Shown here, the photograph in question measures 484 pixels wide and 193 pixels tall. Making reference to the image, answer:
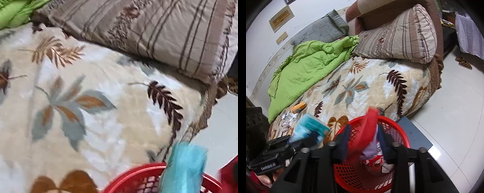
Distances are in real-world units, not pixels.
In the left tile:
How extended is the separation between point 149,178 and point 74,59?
0.32 metres

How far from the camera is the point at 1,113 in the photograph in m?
0.30

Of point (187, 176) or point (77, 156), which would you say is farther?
point (77, 156)

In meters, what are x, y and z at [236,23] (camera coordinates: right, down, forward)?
(0.266, -0.195, 0.452)

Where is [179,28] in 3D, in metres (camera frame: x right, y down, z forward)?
(0.130, -0.165, 0.475)

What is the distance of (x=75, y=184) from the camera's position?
0.24 m

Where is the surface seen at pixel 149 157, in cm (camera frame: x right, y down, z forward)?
(4.4, 9.1, 30.9)

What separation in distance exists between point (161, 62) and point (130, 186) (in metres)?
0.35

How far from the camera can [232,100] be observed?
1383 mm

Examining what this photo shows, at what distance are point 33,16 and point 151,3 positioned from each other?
361 mm

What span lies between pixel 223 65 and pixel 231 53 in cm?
4.3

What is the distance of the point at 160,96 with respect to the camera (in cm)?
40.9

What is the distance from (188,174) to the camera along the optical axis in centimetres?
9.3

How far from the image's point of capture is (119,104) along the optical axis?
0.36m

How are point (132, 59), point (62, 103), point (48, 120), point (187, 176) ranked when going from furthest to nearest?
point (132, 59) → point (62, 103) → point (48, 120) → point (187, 176)

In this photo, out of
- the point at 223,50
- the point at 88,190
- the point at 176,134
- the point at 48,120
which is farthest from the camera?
the point at 223,50

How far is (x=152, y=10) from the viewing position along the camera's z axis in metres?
0.53

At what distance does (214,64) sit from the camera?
0.44 meters

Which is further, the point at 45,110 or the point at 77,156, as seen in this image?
the point at 45,110

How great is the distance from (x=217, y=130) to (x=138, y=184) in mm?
960

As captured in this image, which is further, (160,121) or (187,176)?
(160,121)

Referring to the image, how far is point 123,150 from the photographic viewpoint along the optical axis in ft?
0.97

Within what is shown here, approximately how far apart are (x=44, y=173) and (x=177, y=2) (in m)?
0.50
